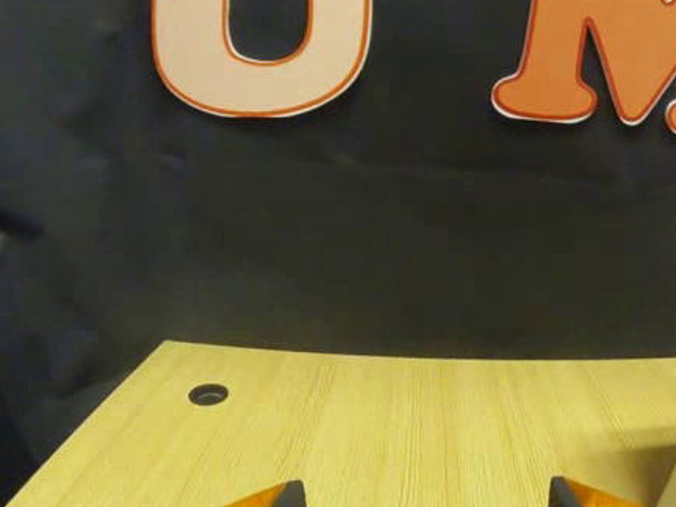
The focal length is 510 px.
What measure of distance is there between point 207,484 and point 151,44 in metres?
0.54

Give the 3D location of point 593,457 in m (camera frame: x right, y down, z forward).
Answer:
(0.280, 0.262, 0.464)

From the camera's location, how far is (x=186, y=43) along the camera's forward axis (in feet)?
1.61

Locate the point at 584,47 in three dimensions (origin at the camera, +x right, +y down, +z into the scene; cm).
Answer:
(25.3, -25.8, 44.9)

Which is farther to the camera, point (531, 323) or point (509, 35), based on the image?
point (531, 323)

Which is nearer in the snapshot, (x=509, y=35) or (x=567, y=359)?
(x=509, y=35)

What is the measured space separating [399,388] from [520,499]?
25.6 cm

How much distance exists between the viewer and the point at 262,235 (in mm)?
608

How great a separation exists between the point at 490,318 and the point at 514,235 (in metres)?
0.14

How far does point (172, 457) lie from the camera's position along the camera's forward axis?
50.8cm

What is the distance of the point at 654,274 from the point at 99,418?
76.6 centimetres

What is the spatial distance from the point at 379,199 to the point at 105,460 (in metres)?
0.47

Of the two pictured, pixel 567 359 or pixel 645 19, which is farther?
pixel 567 359

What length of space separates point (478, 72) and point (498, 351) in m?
0.42

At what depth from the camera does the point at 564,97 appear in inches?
18.98

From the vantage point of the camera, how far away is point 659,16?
0.41m

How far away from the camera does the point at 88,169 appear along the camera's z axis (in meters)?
0.54

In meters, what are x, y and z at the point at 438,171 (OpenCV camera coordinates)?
(0.111, -0.106, 0.548)

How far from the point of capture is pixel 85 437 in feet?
1.72

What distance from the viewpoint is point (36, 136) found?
0.48 meters

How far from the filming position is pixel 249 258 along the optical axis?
625mm
